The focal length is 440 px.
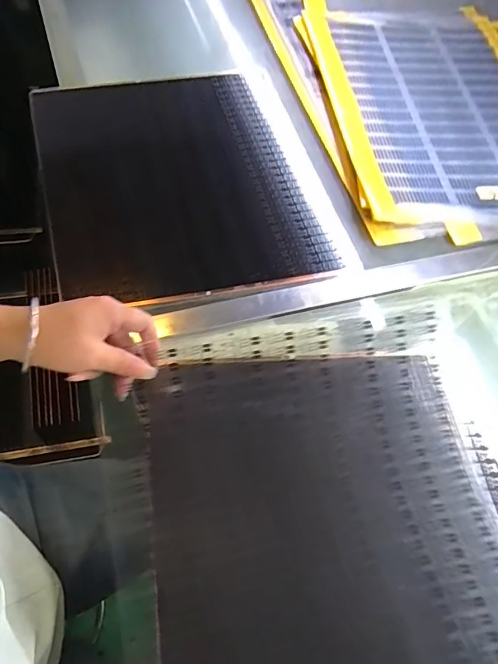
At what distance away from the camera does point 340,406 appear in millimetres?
446

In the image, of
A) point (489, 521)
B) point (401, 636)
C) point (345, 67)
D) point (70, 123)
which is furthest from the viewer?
point (345, 67)

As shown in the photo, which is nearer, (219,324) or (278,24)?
(219,324)

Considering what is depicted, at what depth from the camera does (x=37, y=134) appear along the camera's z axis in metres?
0.66

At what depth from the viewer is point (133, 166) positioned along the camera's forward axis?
0.77 m

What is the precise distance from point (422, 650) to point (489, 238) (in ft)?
1.55

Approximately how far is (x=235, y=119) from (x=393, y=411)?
51.8cm

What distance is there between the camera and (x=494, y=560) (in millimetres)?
428

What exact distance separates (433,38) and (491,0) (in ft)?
0.54

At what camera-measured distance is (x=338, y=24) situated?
784mm

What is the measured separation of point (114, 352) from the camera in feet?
1.17

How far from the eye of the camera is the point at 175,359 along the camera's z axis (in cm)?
39.8

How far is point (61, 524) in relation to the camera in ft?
1.49

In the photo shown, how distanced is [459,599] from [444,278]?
34.5 cm

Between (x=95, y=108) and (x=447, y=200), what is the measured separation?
1.638 feet

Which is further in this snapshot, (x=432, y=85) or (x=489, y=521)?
(x=432, y=85)

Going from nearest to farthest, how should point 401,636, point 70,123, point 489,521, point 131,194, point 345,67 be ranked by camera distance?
point 401,636 < point 489,521 < point 70,123 < point 345,67 < point 131,194

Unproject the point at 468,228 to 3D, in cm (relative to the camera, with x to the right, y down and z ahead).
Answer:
(25.6, -12.2, 62.5)

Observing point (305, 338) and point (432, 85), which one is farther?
point (432, 85)

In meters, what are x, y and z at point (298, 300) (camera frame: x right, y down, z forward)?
(0.046, -0.031, 0.521)

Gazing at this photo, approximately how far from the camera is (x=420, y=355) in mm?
472

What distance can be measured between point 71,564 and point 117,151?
2.078 ft

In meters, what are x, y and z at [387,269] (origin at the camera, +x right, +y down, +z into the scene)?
(0.152, -0.069, 0.575)
